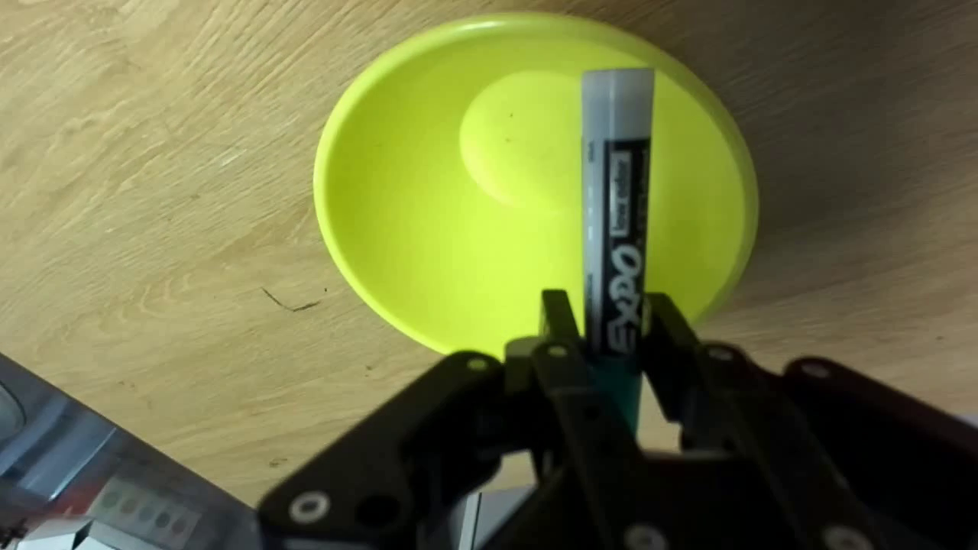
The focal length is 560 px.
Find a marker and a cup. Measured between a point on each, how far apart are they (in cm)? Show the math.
Marker: at (618, 199), depth: about 13.8 cm
Cup: at (397, 230), depth: about 27.1 cm
Difference in the image plane: about 7.7 cm
Depth difference = 27.1 - 13.8 = 13.3 cm
Total distance = sqrt(difference in the image plane^2 + depth difference^2) = sqrt(7.7^2 + 13.3^2) = 15.4 cm
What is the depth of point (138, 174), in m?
0.32
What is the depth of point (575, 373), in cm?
11.8
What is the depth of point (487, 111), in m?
0.26
